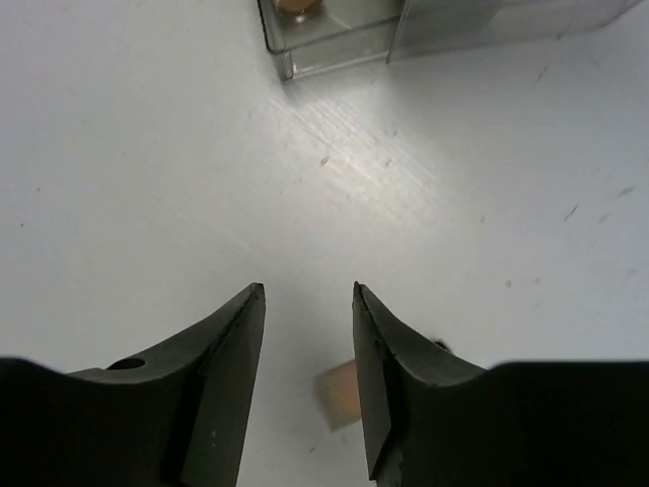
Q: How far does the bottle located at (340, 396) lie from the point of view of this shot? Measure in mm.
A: I'd say 276 millimeters.
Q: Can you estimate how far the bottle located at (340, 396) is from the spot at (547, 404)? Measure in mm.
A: Approximately 260 millimeters.
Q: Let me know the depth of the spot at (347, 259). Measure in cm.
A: It's about 29.8 centimeters away.
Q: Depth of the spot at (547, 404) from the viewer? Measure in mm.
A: Estimated at 32 millimeters.
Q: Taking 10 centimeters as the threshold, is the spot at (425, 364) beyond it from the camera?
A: No.
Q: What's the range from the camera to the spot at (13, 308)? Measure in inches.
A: The spot at (13, 308) sits about 12.0 inches away.
